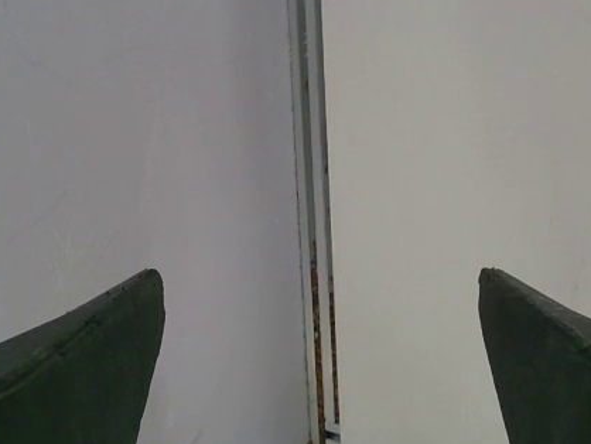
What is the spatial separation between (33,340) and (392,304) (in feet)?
1.25

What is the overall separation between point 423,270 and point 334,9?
22.4 centimetres

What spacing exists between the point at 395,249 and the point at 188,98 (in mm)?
203

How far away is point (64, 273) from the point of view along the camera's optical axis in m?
0.36

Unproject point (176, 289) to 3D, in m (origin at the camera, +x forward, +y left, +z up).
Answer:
(0.433, 0.092, -0.052)

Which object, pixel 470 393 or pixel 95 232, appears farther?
pixel 470 393

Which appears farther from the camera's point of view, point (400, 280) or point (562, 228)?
point (400, 280)

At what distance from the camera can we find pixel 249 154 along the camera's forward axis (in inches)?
19.25

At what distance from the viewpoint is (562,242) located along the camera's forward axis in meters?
0.37

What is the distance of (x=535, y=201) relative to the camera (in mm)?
375

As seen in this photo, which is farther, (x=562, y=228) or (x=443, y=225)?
(x=443, y=225)

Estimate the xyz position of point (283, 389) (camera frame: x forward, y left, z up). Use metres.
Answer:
(0.551, 0.011, -0.166)

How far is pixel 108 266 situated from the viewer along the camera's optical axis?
383 mm

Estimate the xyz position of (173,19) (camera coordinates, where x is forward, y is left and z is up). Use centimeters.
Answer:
(41.2, 9.1, 15.1)

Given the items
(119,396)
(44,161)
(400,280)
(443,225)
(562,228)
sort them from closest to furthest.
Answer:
(119,396), (44,161), (562,228), (443,225), (400,280)

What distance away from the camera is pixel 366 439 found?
49.4cm

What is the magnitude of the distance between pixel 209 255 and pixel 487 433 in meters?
0.26

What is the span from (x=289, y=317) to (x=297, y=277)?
1.58 inches

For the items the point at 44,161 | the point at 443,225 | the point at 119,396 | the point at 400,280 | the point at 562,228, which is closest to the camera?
the point at 119,396

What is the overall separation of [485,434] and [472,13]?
1.048 ft

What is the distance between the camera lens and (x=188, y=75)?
0.43m

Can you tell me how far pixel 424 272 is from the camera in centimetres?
43.4

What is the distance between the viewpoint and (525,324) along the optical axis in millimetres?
112
